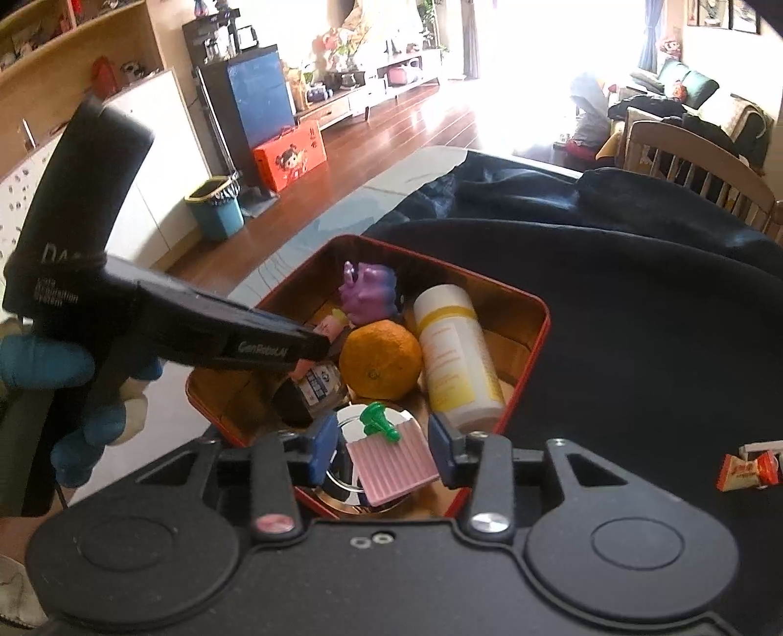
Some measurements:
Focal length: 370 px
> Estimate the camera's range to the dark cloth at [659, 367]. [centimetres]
The depth is 25 centimetres.
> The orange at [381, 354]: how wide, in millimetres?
Somewhere near 52 millimetres.
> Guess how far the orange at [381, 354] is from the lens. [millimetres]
220 millimetres.
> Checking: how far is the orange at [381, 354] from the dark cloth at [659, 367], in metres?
roughly 0.24 metres
